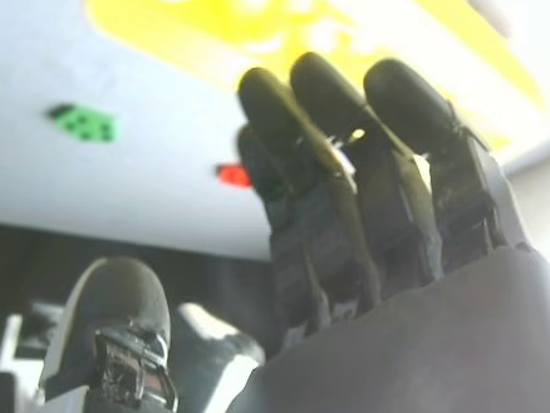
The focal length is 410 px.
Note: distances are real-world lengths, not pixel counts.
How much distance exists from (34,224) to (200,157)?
355mm

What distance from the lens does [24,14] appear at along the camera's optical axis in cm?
27.9

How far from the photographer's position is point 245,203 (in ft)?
1.854

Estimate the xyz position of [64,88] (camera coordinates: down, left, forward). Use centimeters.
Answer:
(-9.2, 16.4, 34.7)

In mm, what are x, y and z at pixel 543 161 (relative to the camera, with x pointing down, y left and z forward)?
(-50, -291, 419)

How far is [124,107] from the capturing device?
36.5 centimetres

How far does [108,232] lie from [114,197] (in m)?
0.158

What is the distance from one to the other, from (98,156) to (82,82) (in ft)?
0.406

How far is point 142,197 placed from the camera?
55.2 centimetres

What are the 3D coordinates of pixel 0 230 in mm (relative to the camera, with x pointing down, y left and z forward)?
(36, 396, 635)

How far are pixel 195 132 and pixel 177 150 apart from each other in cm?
4.1

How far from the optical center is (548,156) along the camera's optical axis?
0.410 m

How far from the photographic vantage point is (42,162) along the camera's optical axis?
1.532ft

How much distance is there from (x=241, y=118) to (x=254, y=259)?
51.3 cm

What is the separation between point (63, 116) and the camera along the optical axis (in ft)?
1.239

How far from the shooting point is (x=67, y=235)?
674mm

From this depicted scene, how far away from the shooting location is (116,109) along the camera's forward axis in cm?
37.0
